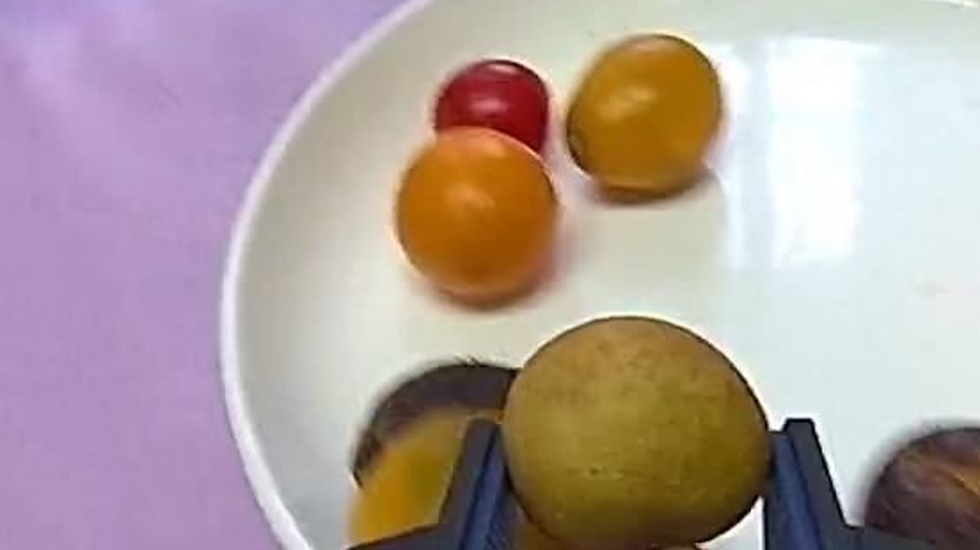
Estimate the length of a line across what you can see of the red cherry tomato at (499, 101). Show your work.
Physical size ≈ 2.9 cm
Edges: (439, 88), (552, 113)
Apparent size = √((552 - 439)² + (113 - 88)²) = 116 px
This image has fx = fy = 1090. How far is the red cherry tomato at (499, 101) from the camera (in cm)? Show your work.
Distance from the camera = focal length · physical size / apparent size = 1090 · 2.9 / 116 = 27.2 cm
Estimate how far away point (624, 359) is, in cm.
11.1
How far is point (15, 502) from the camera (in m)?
0.217
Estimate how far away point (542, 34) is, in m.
0.303
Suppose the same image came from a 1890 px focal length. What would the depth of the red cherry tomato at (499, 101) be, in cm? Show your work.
Distance from the camera = focal length · physical size / apparent size = 1890 · 2.9 / 116 = 47.2 cm
